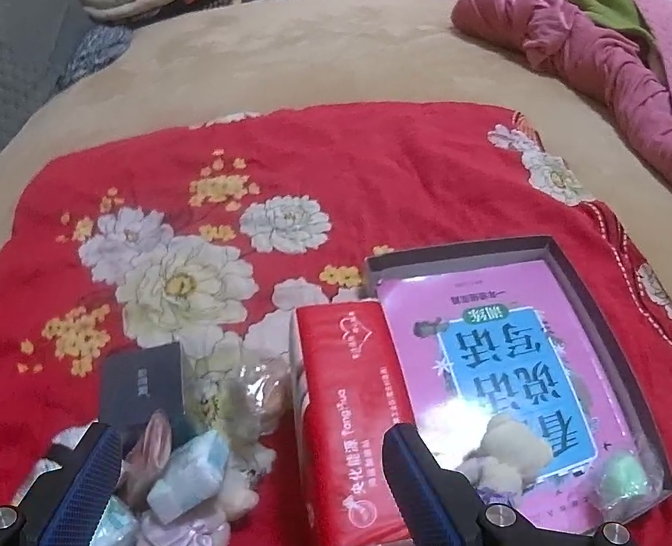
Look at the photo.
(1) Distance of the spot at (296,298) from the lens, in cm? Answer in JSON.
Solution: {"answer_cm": 42.8}
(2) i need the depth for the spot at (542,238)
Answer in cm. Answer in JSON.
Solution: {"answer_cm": 44.8}
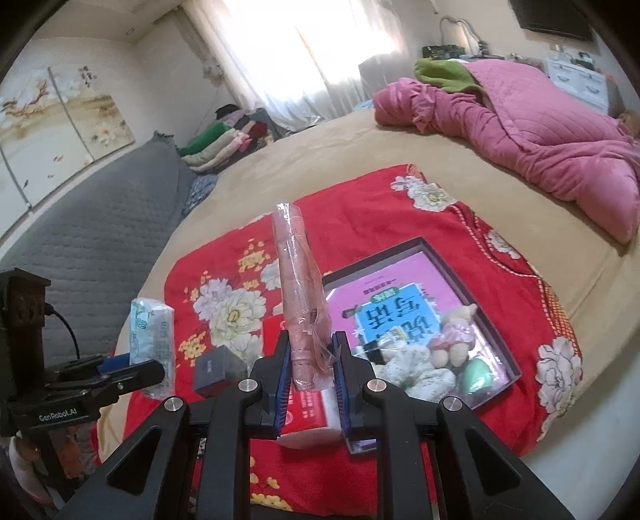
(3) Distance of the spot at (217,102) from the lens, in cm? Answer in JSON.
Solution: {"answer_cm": 211.2}
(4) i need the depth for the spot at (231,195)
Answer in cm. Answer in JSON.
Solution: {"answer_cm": 114.7}
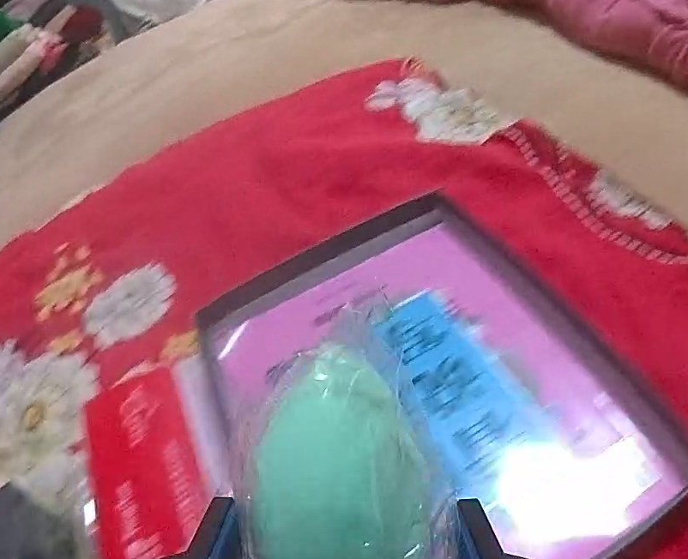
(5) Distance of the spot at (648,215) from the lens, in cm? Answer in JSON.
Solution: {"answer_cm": 37.6}
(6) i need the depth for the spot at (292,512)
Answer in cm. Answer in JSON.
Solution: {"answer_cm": 9.7}
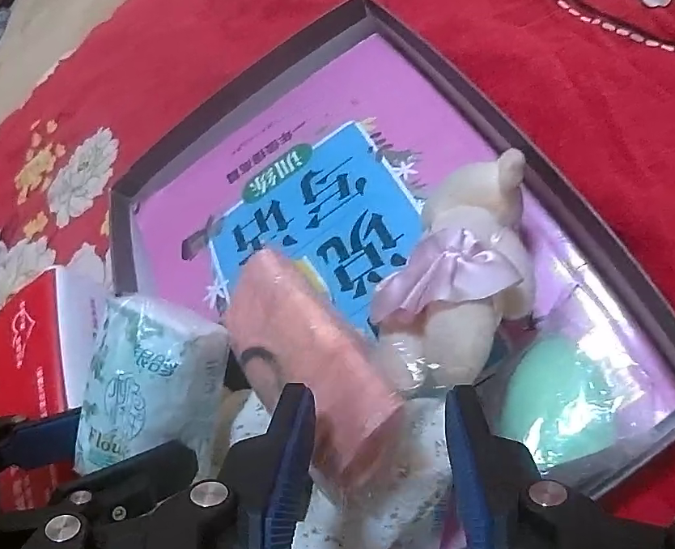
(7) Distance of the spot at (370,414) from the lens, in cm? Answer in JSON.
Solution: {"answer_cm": 12.9}
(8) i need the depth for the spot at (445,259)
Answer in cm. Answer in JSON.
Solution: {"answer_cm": 16.6}
